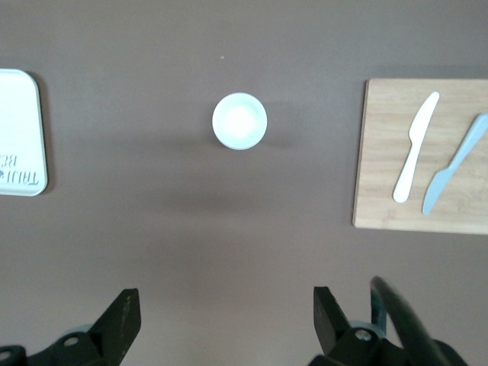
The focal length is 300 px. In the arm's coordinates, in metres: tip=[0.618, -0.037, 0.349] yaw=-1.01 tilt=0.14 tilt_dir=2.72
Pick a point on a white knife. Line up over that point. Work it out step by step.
White knife: pixel (415, 147)
Going straight down, the gripper lands at: (260, 180)
Offset right in the image ≈ 0.242 m
Offset up in the image ≈ 0.057 m
Image right, in the arm's axes = (cos(yaw), sin(yaw)) = (cos(-1.01), sin(-1.01)) = (0.532, -0.847)
Image up, in the arm's axes = (-sin(yaw), cos(yaw)) = (0.847, 0.532)
Move = offset right * image right + offset up * image up = 0.242 * (0.532, -0.847) + 0.057 * (0.847, 0.532) = (0.177, -0.175) m
Target = tip + move = (0.618, -0.037) + (0.177, -0.175) = (0.795, -0.212) m
Distance to move = sqrt(0.177^2 + (-0.175)^2) = 0.249 m
Lined up already (within 0.02 m)? 0.249 >= 0.02, so no
